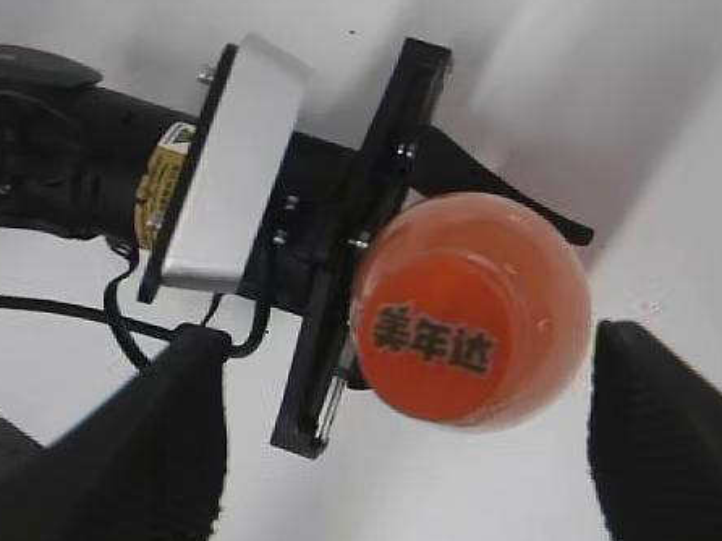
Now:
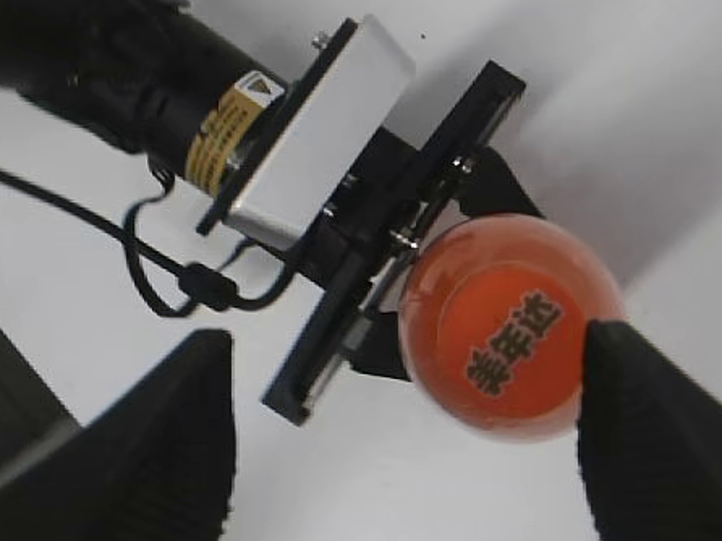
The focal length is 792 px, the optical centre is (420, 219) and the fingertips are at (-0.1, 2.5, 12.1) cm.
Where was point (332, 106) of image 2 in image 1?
[234, 138]
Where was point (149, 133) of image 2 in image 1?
[94, 215]
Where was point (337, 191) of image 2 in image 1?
[279, 217]
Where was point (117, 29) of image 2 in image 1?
[31, 126]
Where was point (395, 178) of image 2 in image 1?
[340, 186]
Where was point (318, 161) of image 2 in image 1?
[238, 195]
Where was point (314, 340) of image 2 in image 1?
[307, 369]
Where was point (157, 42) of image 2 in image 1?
[66, 127]
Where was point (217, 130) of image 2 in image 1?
[153, 192]
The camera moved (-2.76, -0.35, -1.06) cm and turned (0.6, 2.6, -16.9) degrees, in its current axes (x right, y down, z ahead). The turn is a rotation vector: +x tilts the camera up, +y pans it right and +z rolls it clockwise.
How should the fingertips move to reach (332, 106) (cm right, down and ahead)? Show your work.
Same point in image 1: (234, 138)
Lens distortion: small
Corrected for the turn = (234, 138) rotated by (-0.6, -2.6, 16.9) degrees = (227, 89)
Disparity in x = 227 − 332 = -105 px
Pixels from centre = 227 − 420 = -193 px
Depth = (focal length × move right − pixels from centre × move ahead) / disparity = (792 × (-2.76) − (-193) × (-1.06)) / (-105) = (-2185.92 − 204.58) / (-105) = -2390.5 / (-105) = 22.8 cm
Right of the camera = (x − centre x) × depth / focal length = (332 − 420) × 22.8 / 792 = -2.5 cm
Down from the camera = (y − centre y) × depth / focal length = (106 − 219) × 22.8 / 792 = -3.3 cm
Offset = (right, down, depth) − fingertips = (-2.5, -3.3, 22.8) − (-0.1, 2.5, 12.1) = (-2.4, -5.8, 10.7) cm
Between the fingers? no
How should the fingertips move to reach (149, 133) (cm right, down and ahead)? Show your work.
Same point in image 1: (94, 215)
Lens distortion: small
Corrected for the turn = (94, 215) rotated by (-0.6, -2.6, 16.9) degrees = (66, 121)
Disparity in x = 66 − 149 = -83 px
Pixels from centre = 66 − 420 = -354 px
Depth = (focal length × move right − pixels from centre × move ahead) / disparity = (792 × (-2.76) − (-354) × (-1.06)) / (-83) = (-2185.92 − 375.24) / (-83) = -2561.16 / (-83) = 30.9 cm
Right of the camera = (x − centre x) × depth / focal length = (149 − 420) × 30.9 / 792 = -10.6 cm
Down from the camera = (y − centre y) × depth / focal length = (133 − 219) × 30.9 / 792 = -3.4 cm
Offset = (right, down, depth) − fingertips = (-10.6, -3.4, 30.9) − (-0.1, 2.5, 12.1) = (-10.5, -5.9, 18.8) cm
Between the fingers? no
